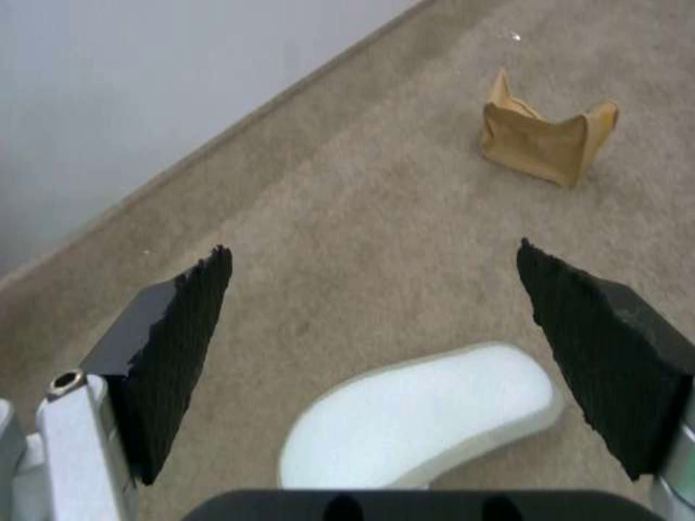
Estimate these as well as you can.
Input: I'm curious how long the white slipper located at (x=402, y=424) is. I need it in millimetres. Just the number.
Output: 258
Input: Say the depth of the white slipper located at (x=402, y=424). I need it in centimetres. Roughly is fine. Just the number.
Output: 30
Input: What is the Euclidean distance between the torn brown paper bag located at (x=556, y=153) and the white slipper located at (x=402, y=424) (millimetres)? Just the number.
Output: 352
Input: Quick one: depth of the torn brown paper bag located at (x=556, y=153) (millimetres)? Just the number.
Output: 464
